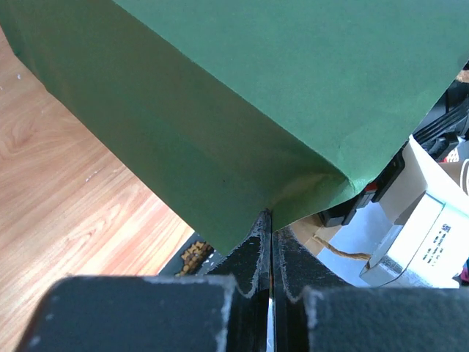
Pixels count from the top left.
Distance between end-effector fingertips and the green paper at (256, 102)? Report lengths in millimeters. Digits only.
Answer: 61
